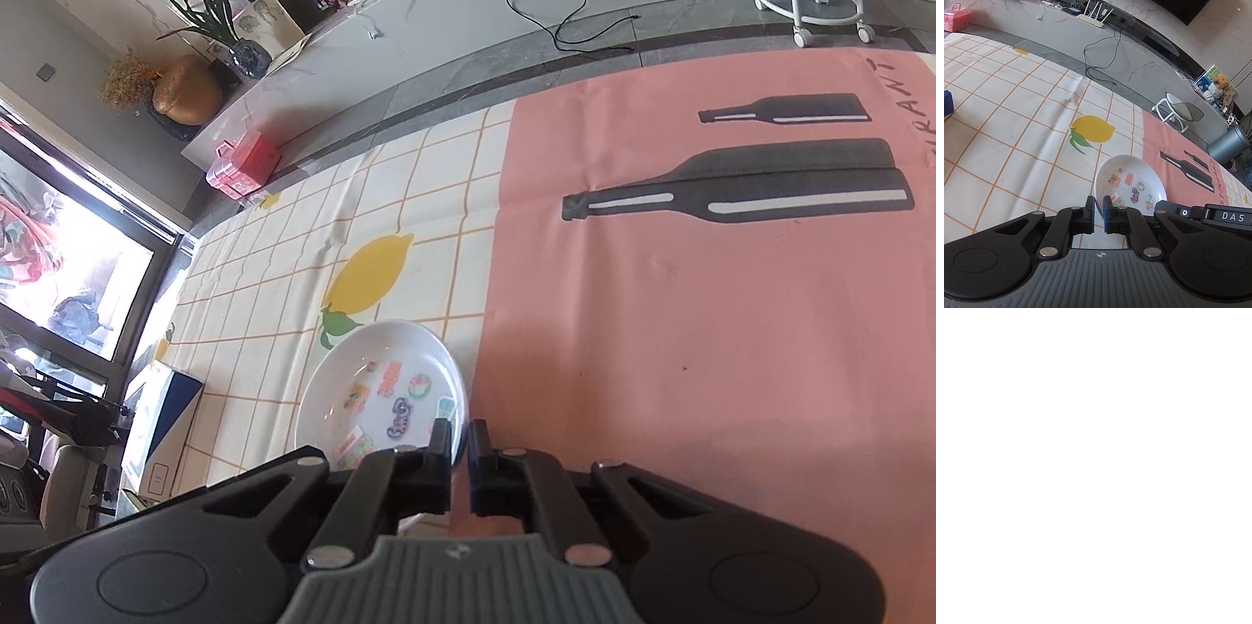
The camera is separated from the tabletop seen at (993, 141) by 17.1 cm.
The camera is separated from the point at (978, 153) by 15.6 cm.
The camera is separated from the point at (1213, 96) by 127.6 cm.
The camera is separated from the point at (1064, 176) by 19.1 cm.
The camera is separated from the point at (1155, 75) by 118.7 cm.
The camera is separated from the point at (1168, 142) by 32.9 cm.
